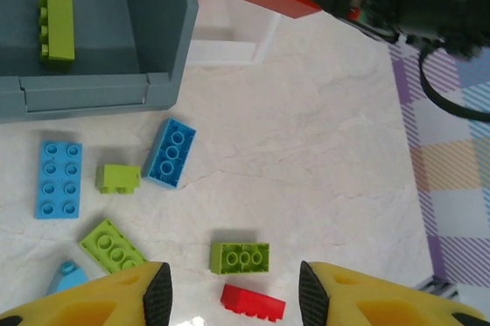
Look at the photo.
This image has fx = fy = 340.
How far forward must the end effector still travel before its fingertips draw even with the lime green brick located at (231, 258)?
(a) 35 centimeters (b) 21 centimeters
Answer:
b
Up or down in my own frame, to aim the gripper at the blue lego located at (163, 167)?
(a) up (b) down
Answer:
b
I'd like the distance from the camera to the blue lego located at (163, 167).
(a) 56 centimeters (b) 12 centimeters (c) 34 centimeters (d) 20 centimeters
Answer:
c
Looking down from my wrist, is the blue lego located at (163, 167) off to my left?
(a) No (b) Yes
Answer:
b
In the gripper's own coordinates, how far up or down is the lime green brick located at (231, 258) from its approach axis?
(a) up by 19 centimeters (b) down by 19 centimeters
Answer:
b
